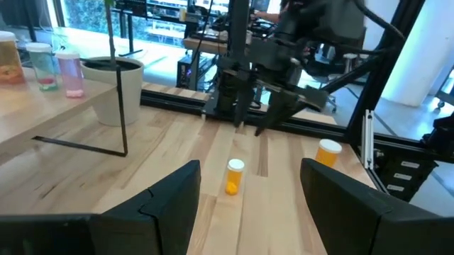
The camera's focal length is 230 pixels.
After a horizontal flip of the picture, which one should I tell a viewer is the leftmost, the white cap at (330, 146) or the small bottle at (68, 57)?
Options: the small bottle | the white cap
the white cap
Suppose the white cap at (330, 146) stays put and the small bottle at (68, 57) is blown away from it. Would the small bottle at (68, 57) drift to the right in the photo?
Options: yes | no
no
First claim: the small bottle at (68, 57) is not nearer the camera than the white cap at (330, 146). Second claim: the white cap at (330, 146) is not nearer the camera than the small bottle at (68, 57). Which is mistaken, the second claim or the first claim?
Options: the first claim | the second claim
the first claim
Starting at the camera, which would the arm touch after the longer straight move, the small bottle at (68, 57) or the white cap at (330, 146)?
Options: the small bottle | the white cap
the white cap
